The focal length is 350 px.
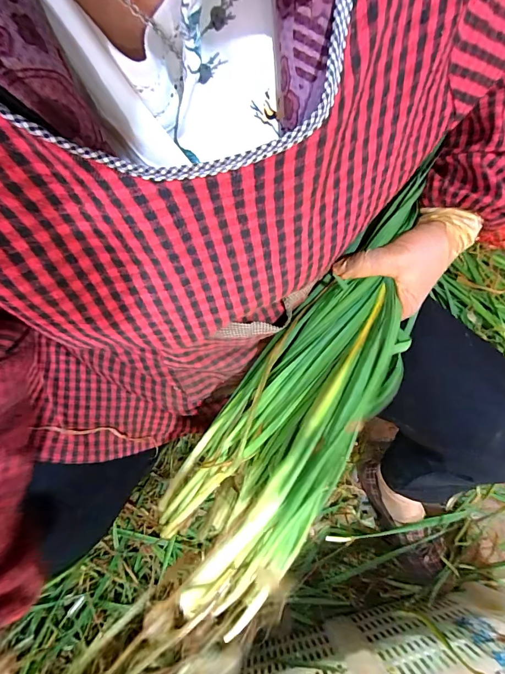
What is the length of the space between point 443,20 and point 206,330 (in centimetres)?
21.4

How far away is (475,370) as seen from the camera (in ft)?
1.28

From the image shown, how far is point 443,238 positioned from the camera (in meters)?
0.32

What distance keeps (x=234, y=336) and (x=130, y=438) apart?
0.20 metres

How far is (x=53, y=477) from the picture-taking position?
34.6 centimetres

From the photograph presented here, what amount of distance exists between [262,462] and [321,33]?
28.9 cm

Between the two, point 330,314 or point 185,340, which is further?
point 330,314

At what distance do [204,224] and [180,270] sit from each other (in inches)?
1.27

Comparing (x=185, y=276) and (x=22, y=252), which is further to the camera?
(x=185, y=276)

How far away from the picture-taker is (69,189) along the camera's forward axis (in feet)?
0.52

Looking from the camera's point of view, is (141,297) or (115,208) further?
(141,297)

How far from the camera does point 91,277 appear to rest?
19.7cm

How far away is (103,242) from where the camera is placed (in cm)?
18.5

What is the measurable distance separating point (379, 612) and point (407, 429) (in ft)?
1.32

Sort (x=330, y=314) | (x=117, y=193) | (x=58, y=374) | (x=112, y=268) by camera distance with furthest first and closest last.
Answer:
(x=58, y=374) > (x=330, y=314) > (x=112, y=268) > (x=117, y=193)

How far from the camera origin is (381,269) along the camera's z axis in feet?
1.05

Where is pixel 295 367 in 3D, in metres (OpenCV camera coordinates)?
(0.039, 0.027, 0.313)

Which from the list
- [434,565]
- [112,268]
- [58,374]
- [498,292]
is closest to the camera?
[112,268]

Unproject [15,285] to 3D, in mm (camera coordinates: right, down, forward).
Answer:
(-121, -26, 178)

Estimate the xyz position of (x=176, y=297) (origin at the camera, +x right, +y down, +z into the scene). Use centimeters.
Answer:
(-4.8, -2.5, 21.9)

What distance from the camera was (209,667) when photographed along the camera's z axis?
0.29m

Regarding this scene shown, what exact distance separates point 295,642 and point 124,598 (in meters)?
0.31

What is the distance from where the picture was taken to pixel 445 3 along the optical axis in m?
0.17
